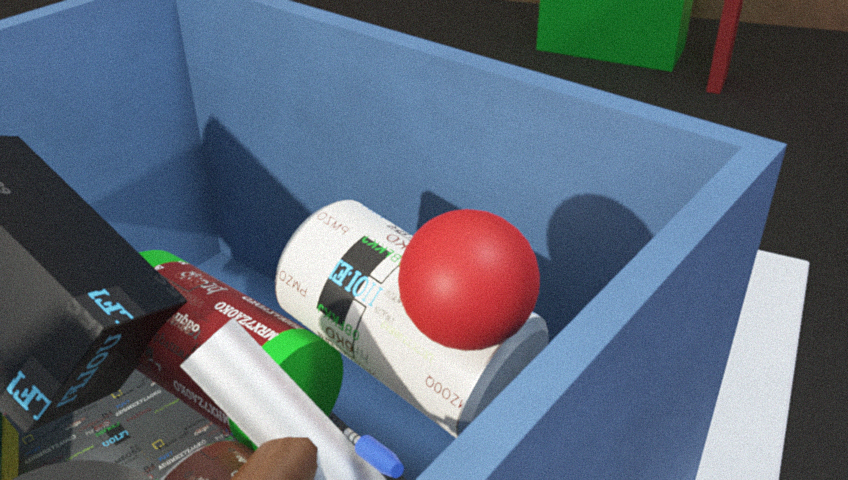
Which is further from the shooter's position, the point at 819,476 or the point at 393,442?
the point at 819,476

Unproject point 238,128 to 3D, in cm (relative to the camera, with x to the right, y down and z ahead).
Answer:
(-12.6, -7.5, 56.6)

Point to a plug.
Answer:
[375,454]

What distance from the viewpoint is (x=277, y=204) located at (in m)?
0.579

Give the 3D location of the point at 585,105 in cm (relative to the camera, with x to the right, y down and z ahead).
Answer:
(7.4, -6.2, 38.4)

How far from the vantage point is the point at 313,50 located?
1.584 ft

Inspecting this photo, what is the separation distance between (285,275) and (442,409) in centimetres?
10.0

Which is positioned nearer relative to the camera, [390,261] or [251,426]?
[251,426]

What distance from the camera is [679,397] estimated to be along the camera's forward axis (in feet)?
1.165

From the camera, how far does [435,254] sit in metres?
0.314

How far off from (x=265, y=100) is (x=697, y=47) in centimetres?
260.6

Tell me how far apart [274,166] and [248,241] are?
0.088 m

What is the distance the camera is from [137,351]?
0.417m

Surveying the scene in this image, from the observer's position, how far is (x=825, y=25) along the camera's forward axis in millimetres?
2980

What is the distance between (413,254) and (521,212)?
131 mm

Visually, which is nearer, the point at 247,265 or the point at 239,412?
the point at 239,412

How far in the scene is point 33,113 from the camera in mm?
494

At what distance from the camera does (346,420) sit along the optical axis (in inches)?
20.19
